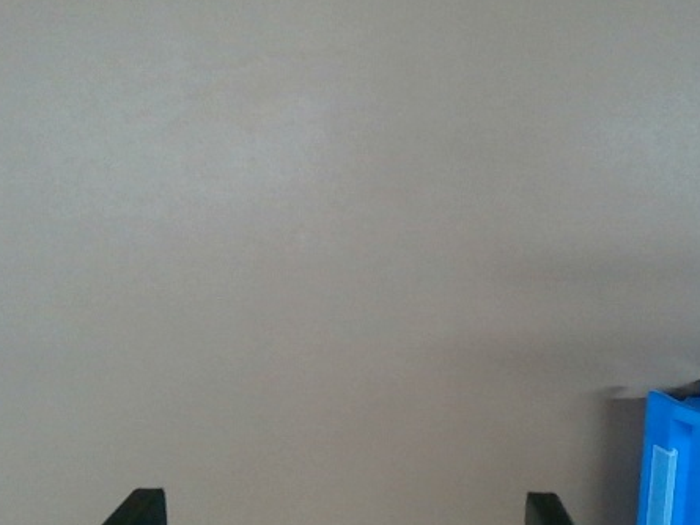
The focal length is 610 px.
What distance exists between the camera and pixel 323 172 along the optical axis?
23.87 inches

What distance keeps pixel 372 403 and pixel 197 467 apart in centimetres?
20.3

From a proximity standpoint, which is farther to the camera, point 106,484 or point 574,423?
point 106,484

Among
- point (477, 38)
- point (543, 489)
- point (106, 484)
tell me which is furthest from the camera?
point (106, 484)

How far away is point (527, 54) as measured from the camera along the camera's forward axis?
1.893 ft

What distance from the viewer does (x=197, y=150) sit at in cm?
61.5

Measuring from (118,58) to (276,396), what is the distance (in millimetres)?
368

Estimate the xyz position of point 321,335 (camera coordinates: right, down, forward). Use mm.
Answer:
(-28, 75, 624)

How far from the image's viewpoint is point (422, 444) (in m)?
0.627

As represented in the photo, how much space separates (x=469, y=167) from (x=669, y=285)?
23.2 cm

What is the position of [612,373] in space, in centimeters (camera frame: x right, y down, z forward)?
(26.8, 11.3, 60.2)

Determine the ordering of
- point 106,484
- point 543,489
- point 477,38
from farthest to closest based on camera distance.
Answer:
point 106,484 > point 543,489 > point 477,38

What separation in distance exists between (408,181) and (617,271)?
226 mm

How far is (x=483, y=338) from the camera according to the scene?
610 millimetres

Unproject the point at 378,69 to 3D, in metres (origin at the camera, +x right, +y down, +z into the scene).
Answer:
(0.028, -0.183, 0.591)

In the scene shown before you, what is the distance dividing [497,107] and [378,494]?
415 millimetres

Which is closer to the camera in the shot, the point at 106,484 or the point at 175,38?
the point at 175,38

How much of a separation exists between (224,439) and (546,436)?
1.115ft

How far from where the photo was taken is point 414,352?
618 millimetres

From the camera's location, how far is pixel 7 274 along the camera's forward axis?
2.123 ft

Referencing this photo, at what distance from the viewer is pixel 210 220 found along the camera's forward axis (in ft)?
2.040

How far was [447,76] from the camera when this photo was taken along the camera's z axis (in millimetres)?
586

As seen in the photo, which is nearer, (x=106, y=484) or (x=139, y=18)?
(x=139, y=18)
